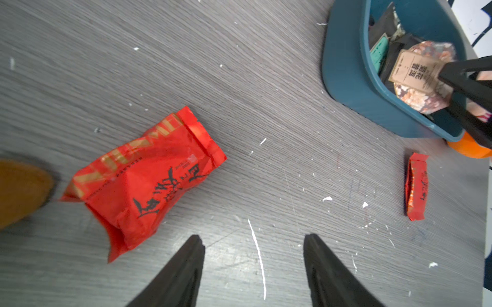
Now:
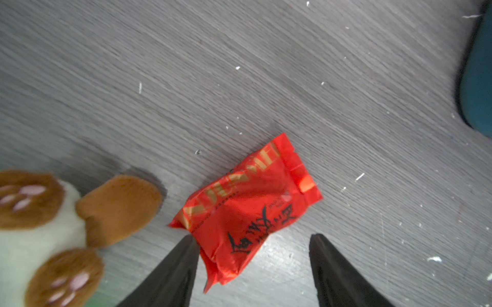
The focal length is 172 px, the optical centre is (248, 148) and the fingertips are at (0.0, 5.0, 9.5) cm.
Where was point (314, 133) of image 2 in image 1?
[219, 107]
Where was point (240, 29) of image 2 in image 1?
[135, 14]
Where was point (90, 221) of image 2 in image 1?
out of view
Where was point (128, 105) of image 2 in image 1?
out of view
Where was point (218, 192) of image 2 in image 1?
[118, 160]
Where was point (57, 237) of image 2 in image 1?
out of view
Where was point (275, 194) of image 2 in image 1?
[181, 157]
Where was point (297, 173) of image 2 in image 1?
[203, 140]
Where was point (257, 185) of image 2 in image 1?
[160, 150]
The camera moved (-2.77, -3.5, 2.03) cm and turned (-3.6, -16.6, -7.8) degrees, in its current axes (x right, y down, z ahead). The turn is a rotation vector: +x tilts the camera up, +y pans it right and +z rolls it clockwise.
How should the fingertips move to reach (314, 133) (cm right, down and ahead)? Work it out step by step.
Match in image 1: (219, 107)
Lens distortion: small
Without the rotation = (219, 107) rotated by (3.6, 16.6, 7.8) degrees = (276, 95)
Shift in x = 276 − 314 = -38 px
Pixels from centre = 276 − 248 = 28 px
Depth = (focal length × move right − pixels from centre × move ahead) / shift = (172 × (-2.77) − 28 × 2.03) / (-38) = (-476.44 − 56.84) / (-38) = -533.28 / (-38) = 14.0 cm
Right of the camera = (x − centre x) × depth / focal length = (314 − 248) × 14.0 / 172 = 5.4 cm
Down from the camera = (y − centre y) × depth / focal length = (133 − 148) × 14.0 / 172 = -1.2 cm
From the fingertips = (right, down, depth) − fingertips = (5.4, -1.2, 14.0) − (0.0, 5.0, 9.5) = (5.4, -6.2, 4.5) cm
Between the fingers? no
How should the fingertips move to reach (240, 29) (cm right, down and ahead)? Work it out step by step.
Match in image 1: (135, 14)
Lens distortion: small
Without the rotation = (135, 14) rotated by (3.6, 16.6, 7.8) degrees = (210, 3)
Shift in x = 210 − 240 = -30 px
Pixels from centre = 210 − 248 = -38 px
Depth = (focal length × move right − pixels from centre × move ahead) / shift = (172 × (-2.77) − (-38) × 2.03) / (-30) = (-476.44 − (-77.14)) / (-30) = -399.3 / (-30) = 13.3 cm
Right of the camera ≈ -0.6 cm
Down from the camera ≈ -8.6 cm
From the fingertips = (right, down, depth) − fingertips = (-0.6, -8.6, 13.3) − (0.0, 5.0, 9.5) = (-0.6, -13.6, 3.8) cm
Between the fingers? no
